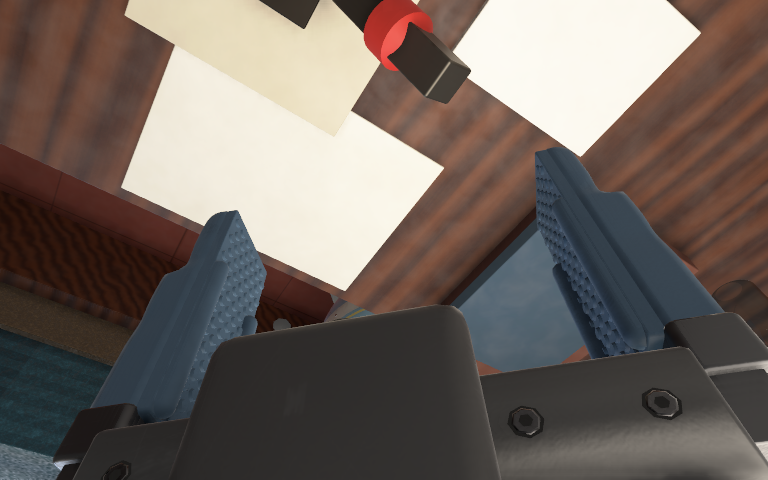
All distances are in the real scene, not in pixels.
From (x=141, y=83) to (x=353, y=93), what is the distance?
250mm

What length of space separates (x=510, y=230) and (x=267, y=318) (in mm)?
1184

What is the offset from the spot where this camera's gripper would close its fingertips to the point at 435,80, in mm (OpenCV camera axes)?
(31, -93, 144)

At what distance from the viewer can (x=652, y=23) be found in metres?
0.52

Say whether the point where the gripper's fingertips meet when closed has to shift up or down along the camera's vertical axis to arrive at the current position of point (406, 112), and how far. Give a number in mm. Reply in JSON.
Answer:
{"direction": "up", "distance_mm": 150}

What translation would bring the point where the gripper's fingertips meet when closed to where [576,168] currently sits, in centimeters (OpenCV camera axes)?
(5.1, -1.2, -2.7)

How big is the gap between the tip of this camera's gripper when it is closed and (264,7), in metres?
0.45

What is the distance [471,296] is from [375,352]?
65.8 cm

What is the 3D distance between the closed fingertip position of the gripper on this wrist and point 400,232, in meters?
0.54

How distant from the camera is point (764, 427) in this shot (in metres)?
0.07

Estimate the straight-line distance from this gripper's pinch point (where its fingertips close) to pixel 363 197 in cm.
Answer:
50.3

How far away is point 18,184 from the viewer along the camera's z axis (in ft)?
4.99

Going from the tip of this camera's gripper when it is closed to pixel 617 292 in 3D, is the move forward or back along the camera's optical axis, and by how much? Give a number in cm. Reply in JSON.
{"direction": "back", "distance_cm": 6.4}

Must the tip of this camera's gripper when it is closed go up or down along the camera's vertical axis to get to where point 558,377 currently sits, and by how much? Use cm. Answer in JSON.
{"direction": "down", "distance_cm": 2.8}

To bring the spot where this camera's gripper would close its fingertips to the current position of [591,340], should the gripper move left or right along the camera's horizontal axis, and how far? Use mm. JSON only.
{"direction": "right", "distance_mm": 47}

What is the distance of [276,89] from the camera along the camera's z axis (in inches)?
22.24

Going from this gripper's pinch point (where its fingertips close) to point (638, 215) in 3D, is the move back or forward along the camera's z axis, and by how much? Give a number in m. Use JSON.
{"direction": "back", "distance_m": 0.048}

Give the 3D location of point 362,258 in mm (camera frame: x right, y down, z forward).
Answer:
(-32, 28, 720)

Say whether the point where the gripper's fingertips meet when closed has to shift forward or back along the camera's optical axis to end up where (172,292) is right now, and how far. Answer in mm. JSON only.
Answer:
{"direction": "back", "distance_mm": 35}

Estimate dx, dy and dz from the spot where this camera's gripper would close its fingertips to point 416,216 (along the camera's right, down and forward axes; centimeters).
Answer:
(4.4, -2.6, 52.3)
